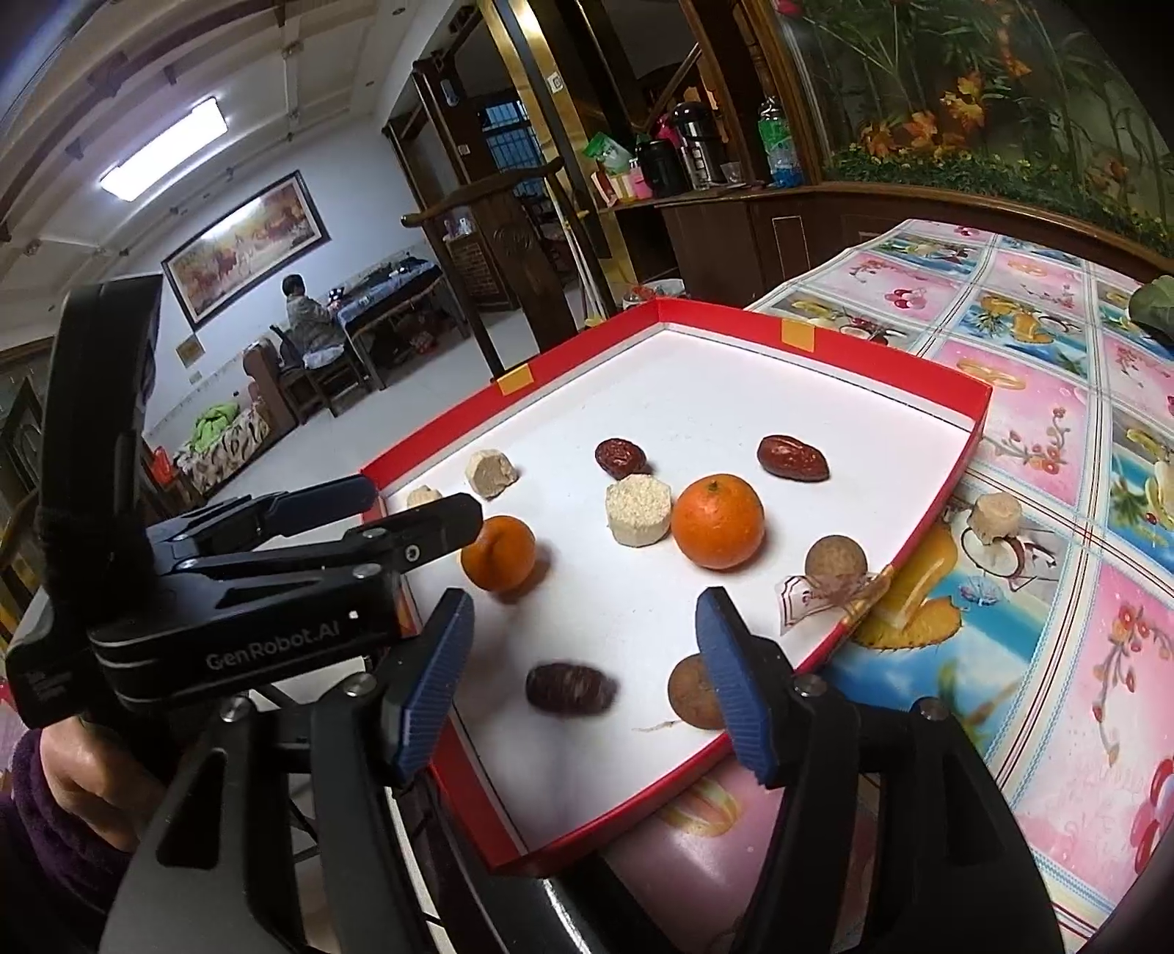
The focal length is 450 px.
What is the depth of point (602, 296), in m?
1.20
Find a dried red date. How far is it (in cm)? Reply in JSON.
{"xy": [556, 687], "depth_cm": 14.3}
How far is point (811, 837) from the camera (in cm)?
4.0
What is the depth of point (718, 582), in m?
0.16
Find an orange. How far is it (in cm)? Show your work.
Location: (719, 521)
Edges: (676, 543), (760, 501)
Span in the image = √((760 − 676)² + (543 − 501)²) = 94 px
Real span ≈ 3.3 cm
Depth = focal length × real span / span in the image = 450 × 3.3 / 94 = 15.8 cm
